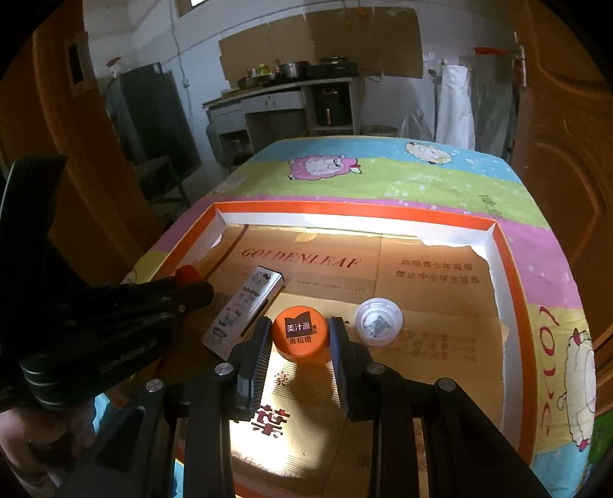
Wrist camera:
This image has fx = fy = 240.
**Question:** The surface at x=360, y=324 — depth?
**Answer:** 14.2 centimeters

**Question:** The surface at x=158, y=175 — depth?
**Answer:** 190.0 centimeters

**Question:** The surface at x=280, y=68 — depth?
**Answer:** 128.5 centimeters

